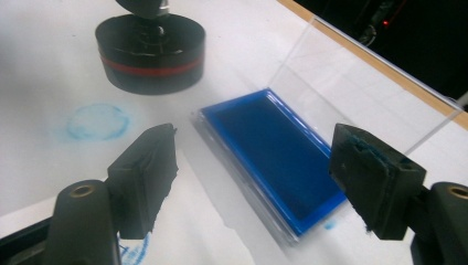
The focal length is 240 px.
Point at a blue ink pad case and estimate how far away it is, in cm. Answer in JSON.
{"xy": [278, 151], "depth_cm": 20.4}
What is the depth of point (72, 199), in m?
0.062
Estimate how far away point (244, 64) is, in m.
0.312
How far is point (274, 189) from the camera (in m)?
0.179
